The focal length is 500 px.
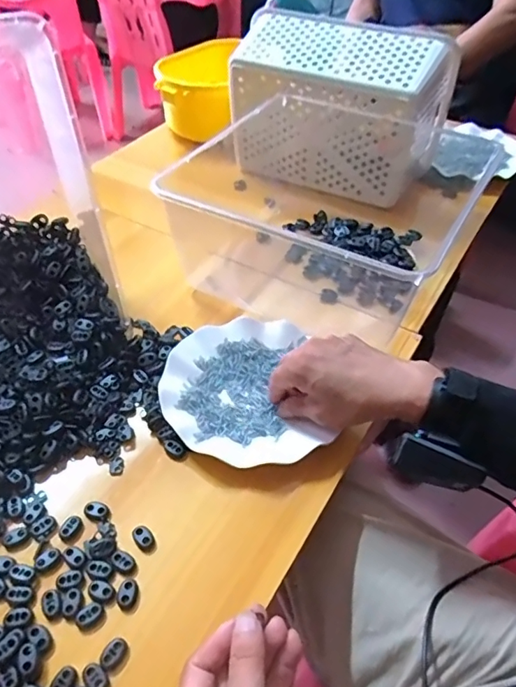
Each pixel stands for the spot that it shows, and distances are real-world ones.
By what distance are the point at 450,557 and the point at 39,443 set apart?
0.39 metres

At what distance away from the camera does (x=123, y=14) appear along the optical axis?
1.72 metres

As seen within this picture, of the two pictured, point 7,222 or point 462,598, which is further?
point 7,222

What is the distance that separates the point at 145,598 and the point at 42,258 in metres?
0.39

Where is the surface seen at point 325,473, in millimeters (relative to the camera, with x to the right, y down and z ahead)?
(61, 118, 443)

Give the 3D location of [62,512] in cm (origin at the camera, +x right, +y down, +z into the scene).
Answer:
(-17.0, 14.7, 41.5)

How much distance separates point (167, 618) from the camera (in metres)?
0.36

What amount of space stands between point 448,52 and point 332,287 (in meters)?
0.33

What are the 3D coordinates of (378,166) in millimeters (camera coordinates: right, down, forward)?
(166, -244, 727)

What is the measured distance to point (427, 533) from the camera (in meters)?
0.47

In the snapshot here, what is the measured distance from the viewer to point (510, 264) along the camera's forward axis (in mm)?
1540

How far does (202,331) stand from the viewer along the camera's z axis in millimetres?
546

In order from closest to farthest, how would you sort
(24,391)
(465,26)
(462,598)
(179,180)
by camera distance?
1. (462,598)
2. (24,391)
3. (179,180)
4. (465,26)

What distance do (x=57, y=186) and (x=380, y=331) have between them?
1.336 feet

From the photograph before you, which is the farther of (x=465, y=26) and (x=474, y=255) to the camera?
(x=474, y=255)

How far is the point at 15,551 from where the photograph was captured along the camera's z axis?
38.8 cm

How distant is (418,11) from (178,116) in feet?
2.47

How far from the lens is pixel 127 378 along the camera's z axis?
517 mm

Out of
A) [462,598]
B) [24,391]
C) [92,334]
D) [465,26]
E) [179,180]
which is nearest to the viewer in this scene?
[462,598]

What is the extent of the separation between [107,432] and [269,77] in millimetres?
526

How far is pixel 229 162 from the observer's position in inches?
34.19

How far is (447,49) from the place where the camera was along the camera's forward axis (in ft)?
2.20

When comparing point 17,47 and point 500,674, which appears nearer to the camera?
point 500,674
